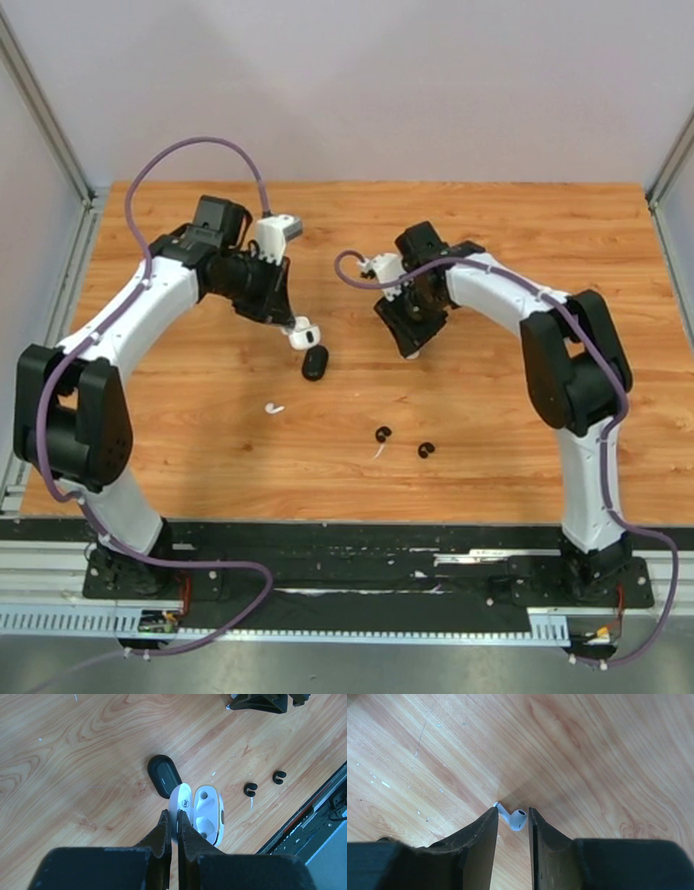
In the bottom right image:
1. How far are the tips of the gripper jaws from the white earbud at (x=515, y=818)? [mm]
About 8 millimeters.
